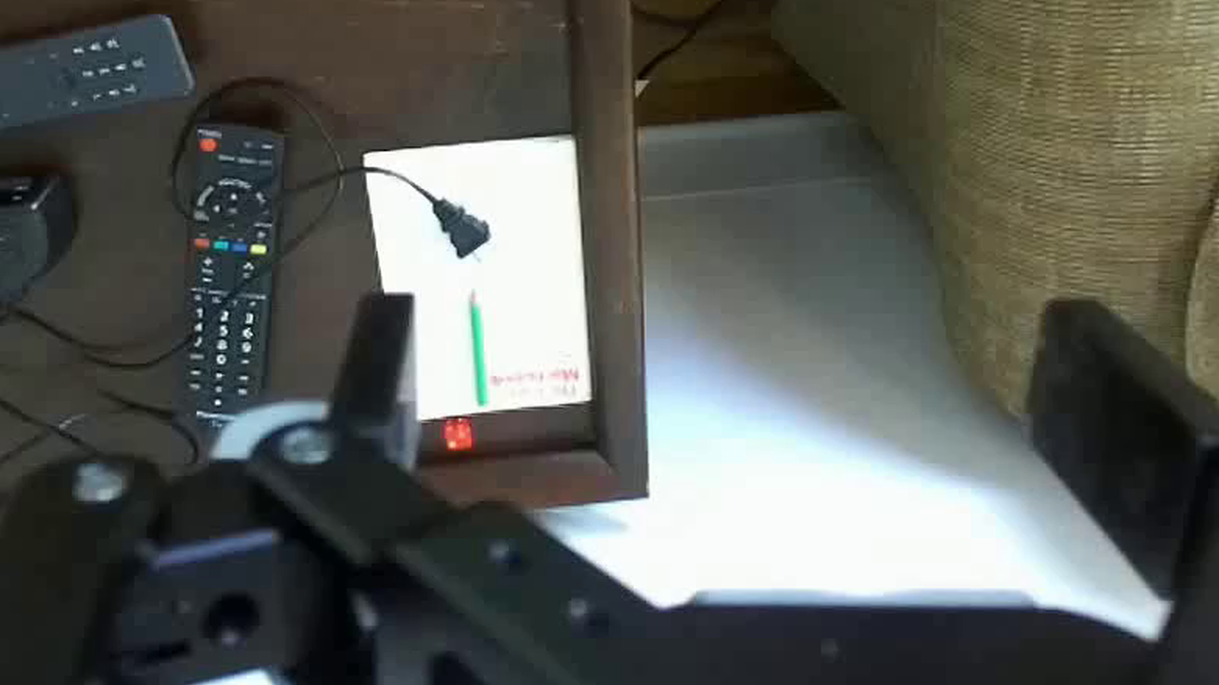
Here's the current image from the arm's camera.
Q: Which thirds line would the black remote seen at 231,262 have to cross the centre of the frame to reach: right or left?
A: right
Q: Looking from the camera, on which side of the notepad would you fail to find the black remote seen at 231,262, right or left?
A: right
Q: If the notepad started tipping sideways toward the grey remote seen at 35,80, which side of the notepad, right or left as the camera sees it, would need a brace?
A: left
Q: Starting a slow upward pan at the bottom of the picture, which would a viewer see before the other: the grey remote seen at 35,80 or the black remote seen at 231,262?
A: the black remote
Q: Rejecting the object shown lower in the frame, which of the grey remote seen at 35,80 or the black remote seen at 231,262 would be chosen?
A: the grey remote
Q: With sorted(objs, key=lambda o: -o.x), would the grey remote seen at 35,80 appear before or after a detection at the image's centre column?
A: after
